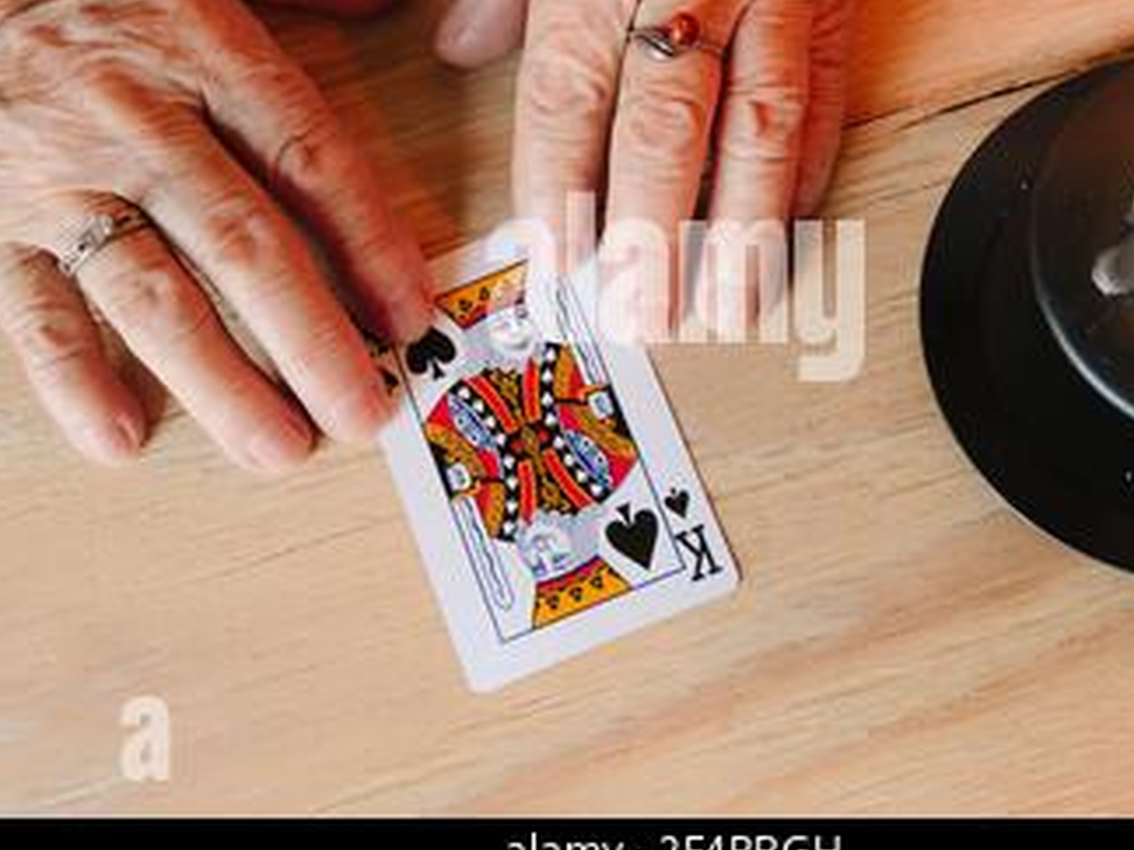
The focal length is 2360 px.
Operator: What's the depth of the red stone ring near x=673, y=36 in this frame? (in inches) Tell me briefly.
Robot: In this image, the depth of the red stone ring near x=673, y=36 is roughly 19.4 inches.
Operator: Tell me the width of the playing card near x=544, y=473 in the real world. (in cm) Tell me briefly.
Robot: The playing card near x=544, y=473 is roughly 5.8 centimeters across.
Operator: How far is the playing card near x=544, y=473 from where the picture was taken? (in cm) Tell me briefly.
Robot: The range from the camera to the playing card near x=544, y=473 is 49.5 centimeters.
